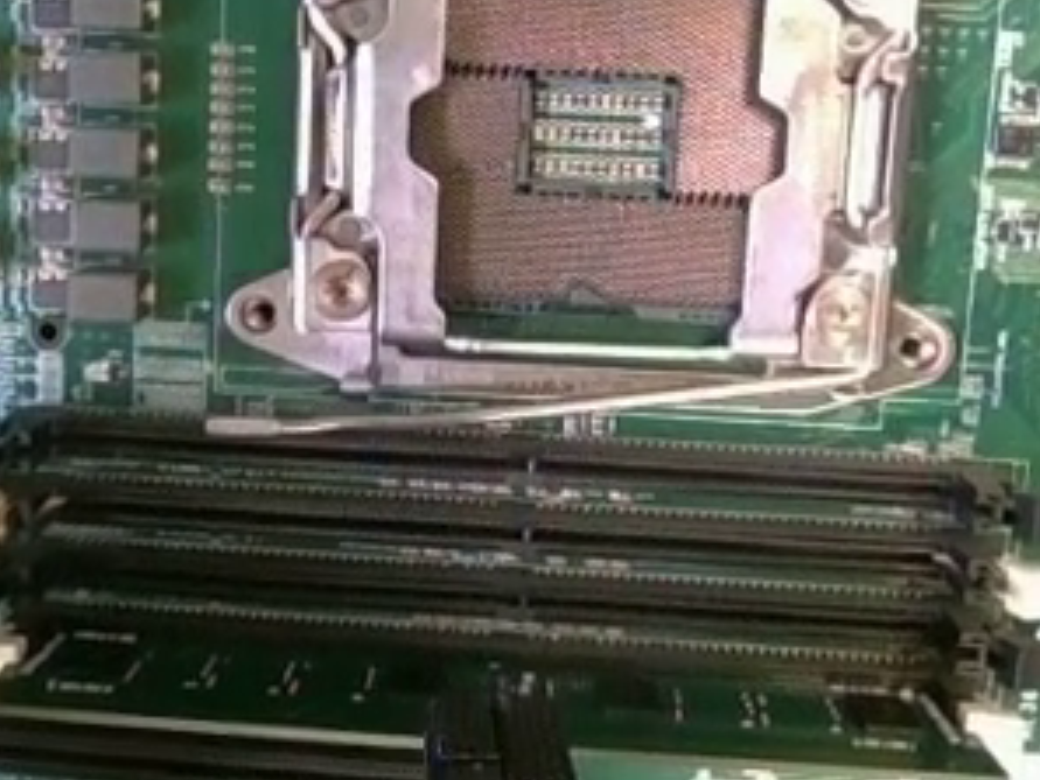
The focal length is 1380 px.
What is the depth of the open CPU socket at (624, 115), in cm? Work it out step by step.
Real size: about 8.2 cm
Edge pixels: (301, 107), (906, 123)
Size in pixels = sqrt((906 - 301)^2 + (123 - 107)^2) = 605 px
Depth = focal length * real size / size in pixels = 1380 * 8.2 / 605 = 18.7 cm
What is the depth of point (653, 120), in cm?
19.1
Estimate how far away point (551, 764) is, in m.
0.129
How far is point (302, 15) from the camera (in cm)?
18.9
